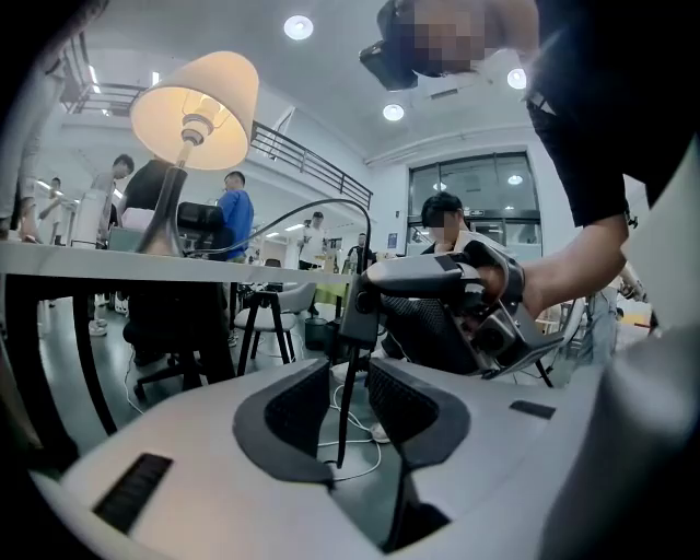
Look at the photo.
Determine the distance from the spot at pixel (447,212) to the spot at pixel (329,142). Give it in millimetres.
4758 mm.
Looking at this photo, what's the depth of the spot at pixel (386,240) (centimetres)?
474.9 cm.
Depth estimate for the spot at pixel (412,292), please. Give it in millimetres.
120 mm.
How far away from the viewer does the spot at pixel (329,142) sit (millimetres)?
3776 mm.
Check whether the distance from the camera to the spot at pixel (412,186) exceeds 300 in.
No.
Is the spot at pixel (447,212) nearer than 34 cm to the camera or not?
No.
